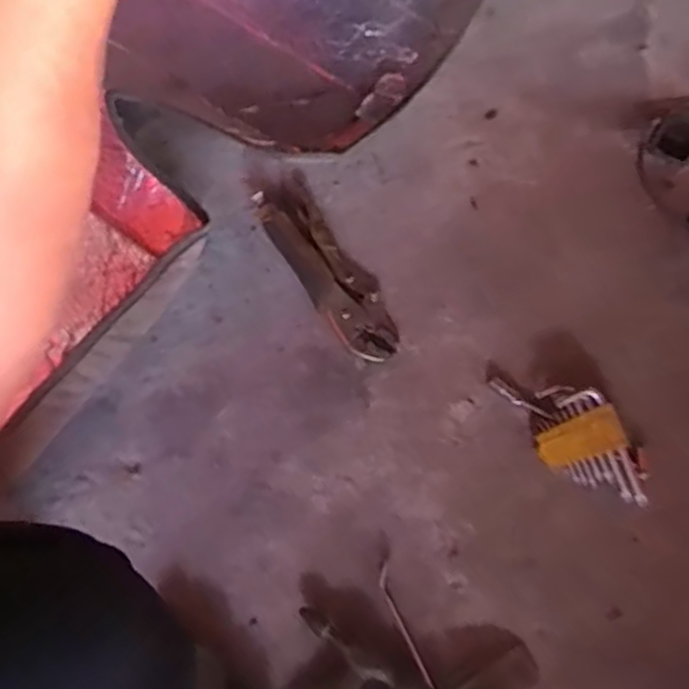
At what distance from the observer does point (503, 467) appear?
66.9cm

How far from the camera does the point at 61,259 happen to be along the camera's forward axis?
0.887ft

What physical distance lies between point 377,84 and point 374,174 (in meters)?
0.106

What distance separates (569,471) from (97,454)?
44.2 cm

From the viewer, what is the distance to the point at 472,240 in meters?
0.748

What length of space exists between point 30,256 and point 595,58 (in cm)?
75.2

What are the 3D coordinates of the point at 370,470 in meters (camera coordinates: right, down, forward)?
(0.024, 0.116, 0.667)

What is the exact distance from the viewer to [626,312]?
0.733 meters

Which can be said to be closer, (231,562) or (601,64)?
(231,562)

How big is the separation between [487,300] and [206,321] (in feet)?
0.920

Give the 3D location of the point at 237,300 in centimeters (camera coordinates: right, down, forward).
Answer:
(-10.7, -4.4, 72.0)

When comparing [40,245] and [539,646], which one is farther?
[539,646]

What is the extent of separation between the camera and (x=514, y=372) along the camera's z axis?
694 mm

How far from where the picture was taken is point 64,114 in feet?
0.853

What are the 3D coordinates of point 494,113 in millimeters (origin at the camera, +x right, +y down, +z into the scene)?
(167, -259, 806)

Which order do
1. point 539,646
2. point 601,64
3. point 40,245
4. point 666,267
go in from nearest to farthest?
point 40,245 → point 539,646 → point 666,267 → point 601,64

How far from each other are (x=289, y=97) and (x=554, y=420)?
441 mm

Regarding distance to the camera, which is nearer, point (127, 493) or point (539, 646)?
point (539, 646)

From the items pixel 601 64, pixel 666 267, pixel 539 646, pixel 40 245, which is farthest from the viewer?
pixel 601 64

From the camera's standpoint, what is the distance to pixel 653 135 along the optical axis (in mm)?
783

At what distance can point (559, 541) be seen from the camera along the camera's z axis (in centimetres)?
69.0

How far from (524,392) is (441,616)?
8.58 inches

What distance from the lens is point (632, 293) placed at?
738 mm
